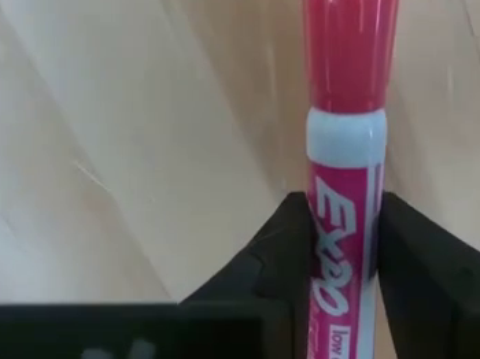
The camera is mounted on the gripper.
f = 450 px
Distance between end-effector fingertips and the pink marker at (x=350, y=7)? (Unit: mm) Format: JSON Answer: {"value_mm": 50}
